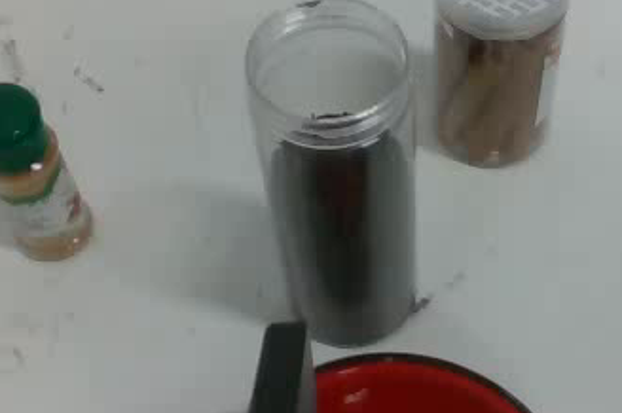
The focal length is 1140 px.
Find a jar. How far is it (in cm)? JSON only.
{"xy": [329, 69], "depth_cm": 42.6}
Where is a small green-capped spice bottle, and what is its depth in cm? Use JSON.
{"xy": [0, 122], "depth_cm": 50.6}
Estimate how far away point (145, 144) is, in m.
0.621
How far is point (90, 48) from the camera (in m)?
0.659
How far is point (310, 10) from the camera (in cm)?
43.4
